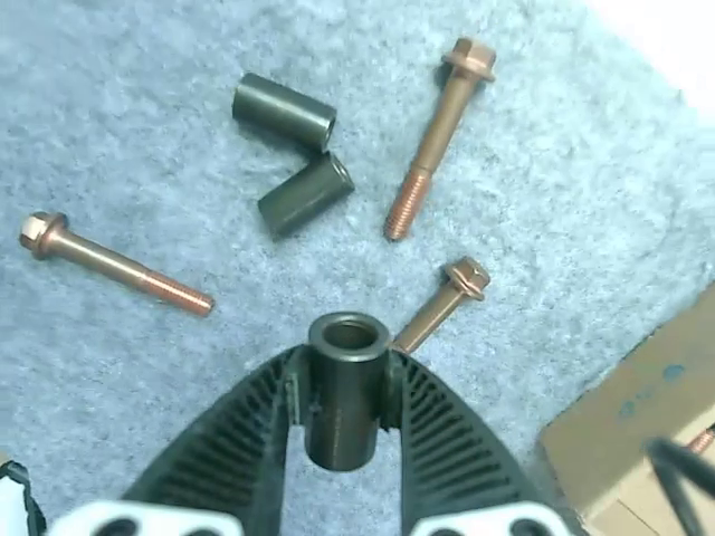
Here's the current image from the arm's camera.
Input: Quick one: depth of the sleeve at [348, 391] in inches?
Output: 4.5 inches
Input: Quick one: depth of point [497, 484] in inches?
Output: 3.3 inches
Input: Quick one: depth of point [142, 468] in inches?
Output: 9.5 inches
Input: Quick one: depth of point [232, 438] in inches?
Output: 3.6 inches
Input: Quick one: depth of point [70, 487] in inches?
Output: 9.6 inches
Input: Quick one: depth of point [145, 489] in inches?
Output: 3.1 inches
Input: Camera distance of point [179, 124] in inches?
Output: 7.7 inches
